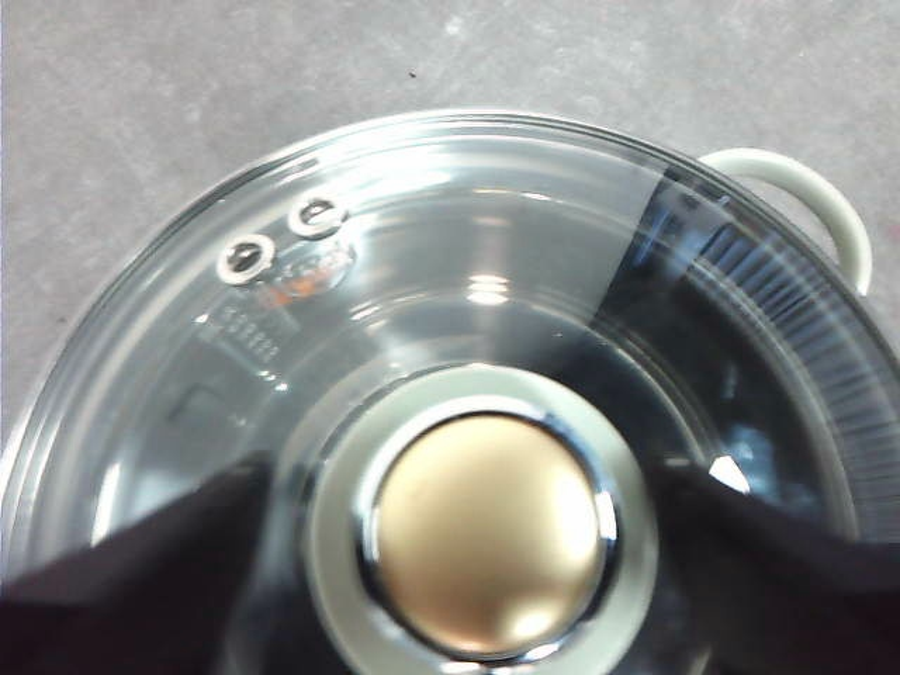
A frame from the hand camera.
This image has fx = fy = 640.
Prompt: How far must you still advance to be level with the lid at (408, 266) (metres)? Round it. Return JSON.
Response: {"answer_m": 0.08}

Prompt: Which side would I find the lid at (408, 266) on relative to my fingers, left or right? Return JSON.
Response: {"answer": "left"}

